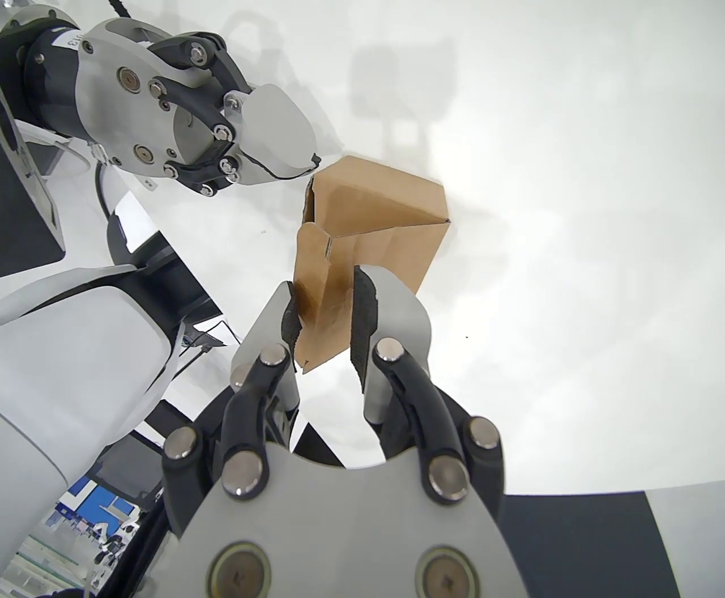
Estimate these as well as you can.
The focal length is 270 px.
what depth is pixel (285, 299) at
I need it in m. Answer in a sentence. In camera coordinates, pixel (285, 299) has a depth of 0.110 m.
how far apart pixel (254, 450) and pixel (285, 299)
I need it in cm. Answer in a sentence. Measured in 3D, the distance from pixel (254, 450) to pixel (285, 299) is 5.8 cm.
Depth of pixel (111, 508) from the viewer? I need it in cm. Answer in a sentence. Pixel (111, 508) has a depth from the camera of 354.6 cm.
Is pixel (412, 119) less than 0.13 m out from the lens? No
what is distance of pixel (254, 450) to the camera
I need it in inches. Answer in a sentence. The distance from the camera to pixel (254, 450) is 2.5 in.
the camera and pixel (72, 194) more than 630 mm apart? Yes
